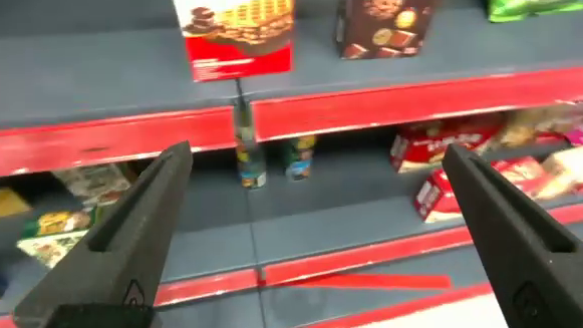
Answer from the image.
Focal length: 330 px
In camera coordinates, the spot at column 210, row 172 has a depth of 77.7cm.
Measured in 3D, the distance from the spot at column 183, row 174 to the wafer box at column 240, row 23 is 23.4cm.
The wafer box at column 240, row 23 sits 30.5cm from the camera.
